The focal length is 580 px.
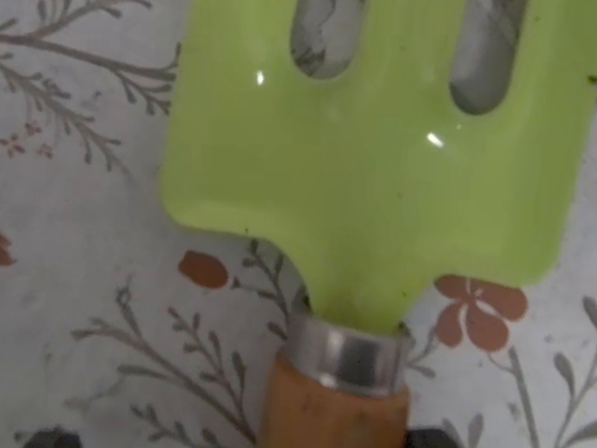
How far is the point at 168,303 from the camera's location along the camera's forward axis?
0.10 metres

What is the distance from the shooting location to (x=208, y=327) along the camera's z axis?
0.10 m

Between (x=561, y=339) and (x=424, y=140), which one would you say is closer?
(x=424, y=140)

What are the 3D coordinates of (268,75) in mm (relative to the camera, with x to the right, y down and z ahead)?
(-5, -21, 86)

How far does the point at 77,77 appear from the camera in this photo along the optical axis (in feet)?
0.30

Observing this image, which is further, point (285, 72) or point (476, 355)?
point (476, 355)

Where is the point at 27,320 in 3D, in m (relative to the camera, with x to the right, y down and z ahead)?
(-0.046, 0.015, 0.098)

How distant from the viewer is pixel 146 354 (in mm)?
103

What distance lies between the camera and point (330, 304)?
0.09m

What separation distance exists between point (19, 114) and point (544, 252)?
0.09m

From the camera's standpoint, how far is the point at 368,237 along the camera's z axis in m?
0.09

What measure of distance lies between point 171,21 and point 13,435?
2.83 inches

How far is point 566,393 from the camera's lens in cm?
11.7

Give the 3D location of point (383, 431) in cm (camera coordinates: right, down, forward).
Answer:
(1.2, 2.7, 9.0)

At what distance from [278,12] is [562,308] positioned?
0.238ft

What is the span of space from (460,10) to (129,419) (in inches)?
3.35

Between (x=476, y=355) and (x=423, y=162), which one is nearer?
(x=423, y=162)

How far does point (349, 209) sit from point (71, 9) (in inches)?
2.12

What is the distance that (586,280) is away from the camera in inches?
4.41

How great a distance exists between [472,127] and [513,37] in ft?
0.06

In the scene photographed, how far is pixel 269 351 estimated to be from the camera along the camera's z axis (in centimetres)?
10.5
